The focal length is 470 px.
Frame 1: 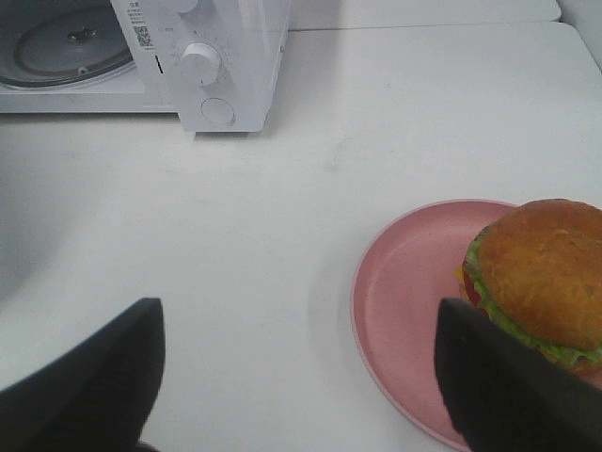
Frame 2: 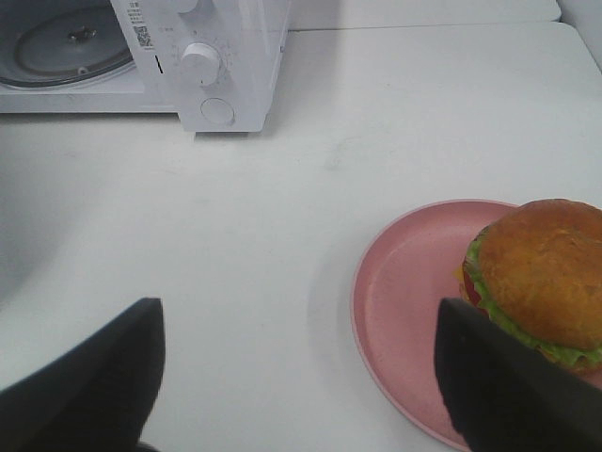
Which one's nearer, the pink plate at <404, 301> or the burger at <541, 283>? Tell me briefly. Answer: The burger is closer.
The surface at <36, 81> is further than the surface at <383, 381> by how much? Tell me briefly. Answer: It's 220mm deeper.
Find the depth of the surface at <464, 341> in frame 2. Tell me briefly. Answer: It's roughly 105mm from the lens.
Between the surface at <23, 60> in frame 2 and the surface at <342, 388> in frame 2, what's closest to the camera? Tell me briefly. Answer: The surface at <342, 388> in frame 2 is closest.
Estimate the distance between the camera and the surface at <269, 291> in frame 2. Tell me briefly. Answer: About 408mm from the camera.
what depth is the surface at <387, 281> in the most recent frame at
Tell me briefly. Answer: I'd say 393mm.
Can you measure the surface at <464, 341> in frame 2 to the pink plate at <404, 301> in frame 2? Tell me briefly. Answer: roughly 283mm
